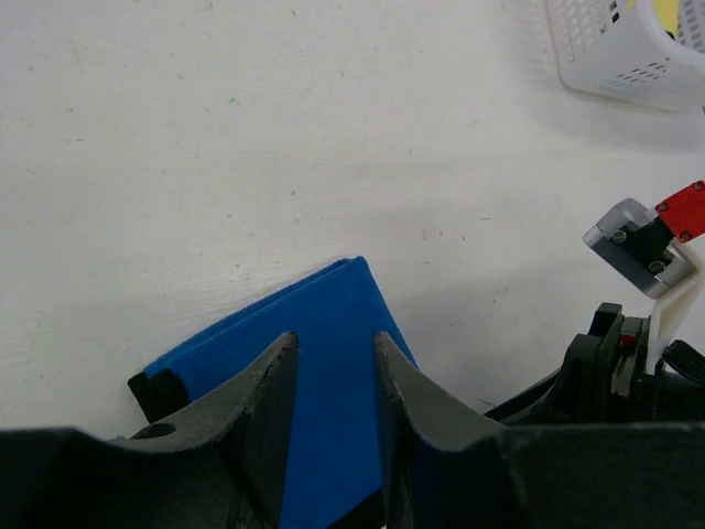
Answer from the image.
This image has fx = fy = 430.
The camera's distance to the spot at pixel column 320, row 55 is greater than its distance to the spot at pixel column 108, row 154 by 7.1 centimetres.
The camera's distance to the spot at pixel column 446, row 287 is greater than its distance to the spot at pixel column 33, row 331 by 10.8 centimetres.
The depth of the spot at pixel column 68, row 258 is 22.0 centimetres.
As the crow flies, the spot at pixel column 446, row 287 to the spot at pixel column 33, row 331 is 24.9 centimetres.
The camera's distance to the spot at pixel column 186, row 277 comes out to 24.2 centimetres.
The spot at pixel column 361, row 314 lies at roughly 26.4 centimetres from the camera.
